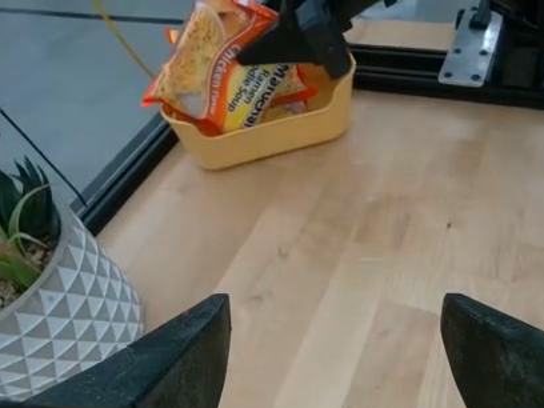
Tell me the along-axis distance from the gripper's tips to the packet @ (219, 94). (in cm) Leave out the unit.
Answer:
35.4
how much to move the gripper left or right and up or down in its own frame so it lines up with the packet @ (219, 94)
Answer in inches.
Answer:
3.6 to the left, 1.9 up
